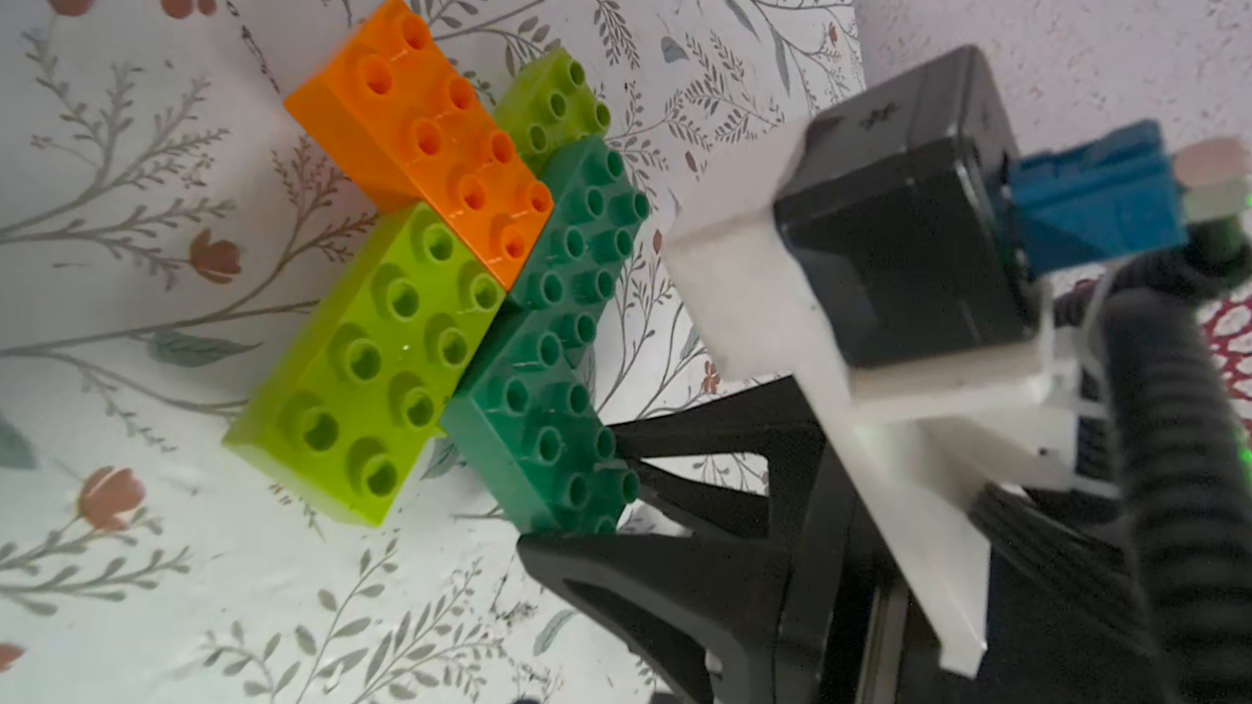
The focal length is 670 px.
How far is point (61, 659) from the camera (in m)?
0.13
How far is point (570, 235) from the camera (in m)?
0.19
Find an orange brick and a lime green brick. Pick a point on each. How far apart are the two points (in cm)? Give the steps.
Orange brick: at (396, 116), depth ≈ 15.7 cm
Lime green brick: at (336, 423), depth ≈ 13.8 cm
Offset across the image ≈ 6.6 cm
Depth offset = 15.7 - 13.8 = 1.9 cm
Total distance = √(offset across the image² + depth offset²) = √(6.6² + 1.9²) = 6.9 cm
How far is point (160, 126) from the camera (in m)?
0.15
